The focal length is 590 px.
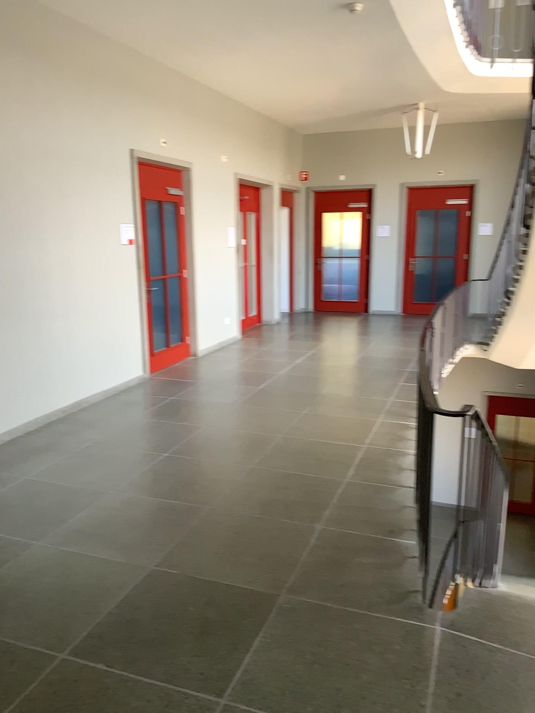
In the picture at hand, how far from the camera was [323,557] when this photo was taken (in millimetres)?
3012

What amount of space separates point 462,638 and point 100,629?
4.88 feet

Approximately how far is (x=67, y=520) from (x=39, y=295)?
2260 mm

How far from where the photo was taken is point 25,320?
4.86m

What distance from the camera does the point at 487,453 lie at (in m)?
2.97

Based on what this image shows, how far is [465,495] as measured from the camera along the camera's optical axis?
122 inches

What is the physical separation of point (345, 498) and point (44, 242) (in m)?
3.25

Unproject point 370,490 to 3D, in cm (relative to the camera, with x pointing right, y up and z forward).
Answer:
(66, -90, 379)

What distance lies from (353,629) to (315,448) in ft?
6.80

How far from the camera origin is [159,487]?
383 centimetres

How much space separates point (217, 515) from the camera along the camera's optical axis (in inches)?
136

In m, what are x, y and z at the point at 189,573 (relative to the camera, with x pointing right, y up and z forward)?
(-0.37, -1.09, 2.87)

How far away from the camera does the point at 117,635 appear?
243cm

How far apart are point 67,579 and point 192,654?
2.76 feet

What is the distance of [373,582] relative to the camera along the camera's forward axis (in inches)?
110

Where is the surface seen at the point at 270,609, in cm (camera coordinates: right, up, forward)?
(2, -114, 259)

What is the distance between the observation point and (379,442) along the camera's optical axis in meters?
4.61

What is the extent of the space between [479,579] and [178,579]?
169 centimetres
